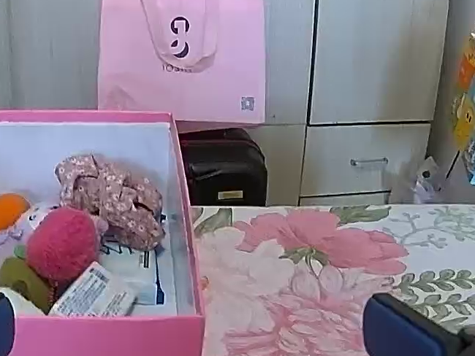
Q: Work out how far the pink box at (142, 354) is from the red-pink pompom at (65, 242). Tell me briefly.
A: Roughly 147 millimetres.
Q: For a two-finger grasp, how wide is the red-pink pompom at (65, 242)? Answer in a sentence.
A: My estimate is 46 millimetres.
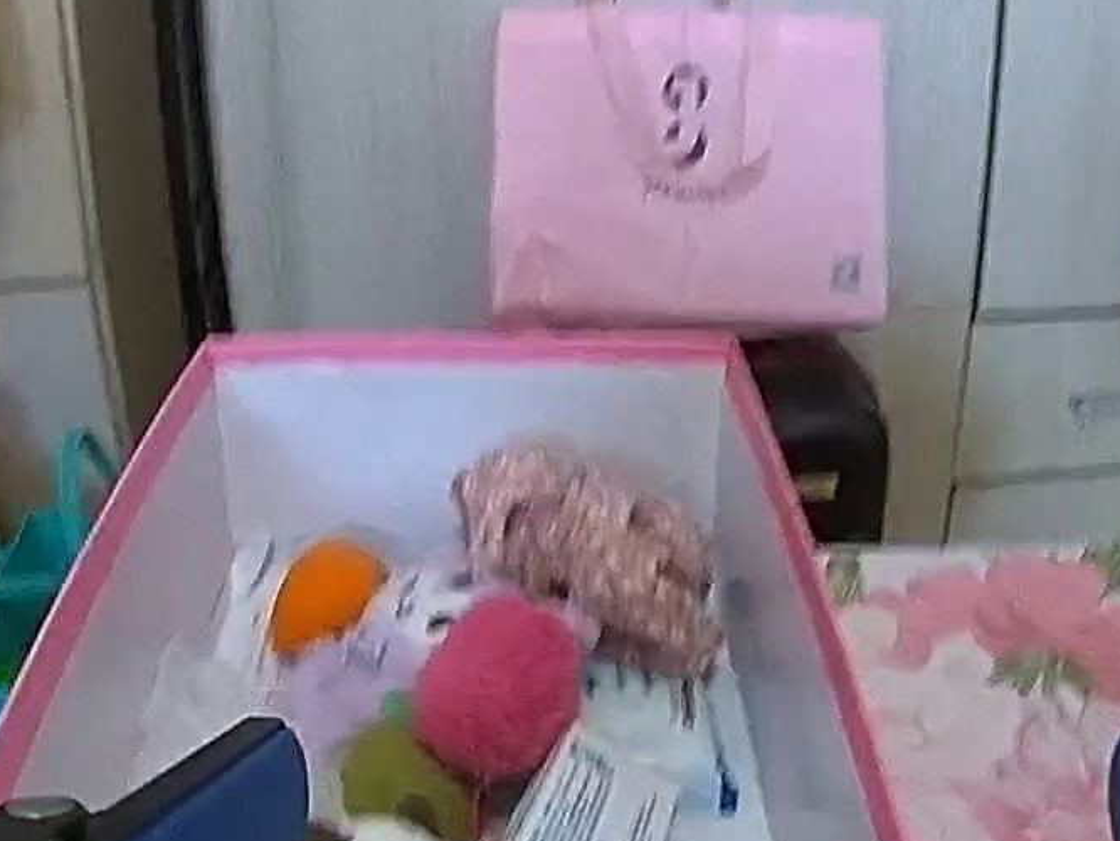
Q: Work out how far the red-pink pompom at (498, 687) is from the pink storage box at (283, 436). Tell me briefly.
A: Roughly 170 millimetres.
